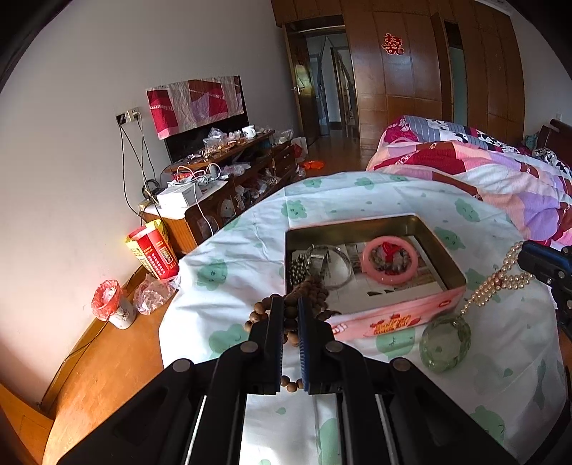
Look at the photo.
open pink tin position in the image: (357, 223)
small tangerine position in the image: no small tangerine in view
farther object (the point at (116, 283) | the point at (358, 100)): the point at (358, 100)
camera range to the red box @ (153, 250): 107.5 centimeters
